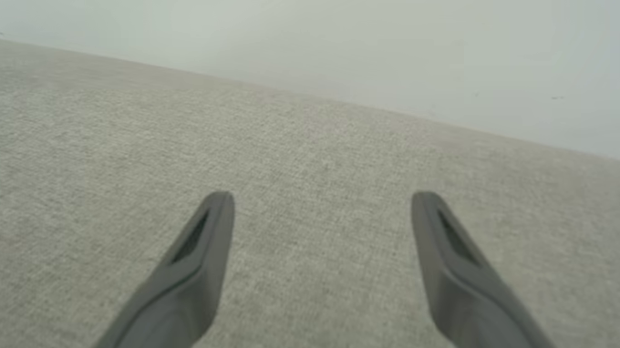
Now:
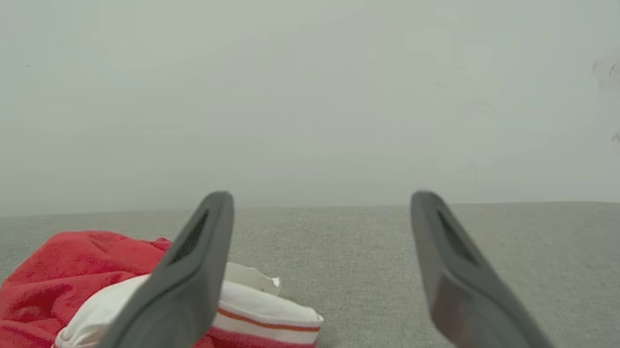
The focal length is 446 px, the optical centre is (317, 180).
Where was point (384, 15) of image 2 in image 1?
out of view
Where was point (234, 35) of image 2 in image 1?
out of view
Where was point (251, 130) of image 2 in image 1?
[407, 2]
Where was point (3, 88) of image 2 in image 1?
out of view
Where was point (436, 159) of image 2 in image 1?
out of view
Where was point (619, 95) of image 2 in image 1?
out of view
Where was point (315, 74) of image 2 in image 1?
out of view
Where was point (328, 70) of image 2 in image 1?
out of view
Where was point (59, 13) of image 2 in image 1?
out of view
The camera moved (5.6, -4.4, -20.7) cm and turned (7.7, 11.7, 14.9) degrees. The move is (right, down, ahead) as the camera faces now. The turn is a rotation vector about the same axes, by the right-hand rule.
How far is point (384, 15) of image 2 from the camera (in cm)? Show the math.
Match in image 1: out of view, so can't triangulate
Estimated depth: about 58.7 cm
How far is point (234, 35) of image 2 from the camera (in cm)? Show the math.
Match in image 1: out of view, so can't triangulate
Estimated depth: about 61.3 cm
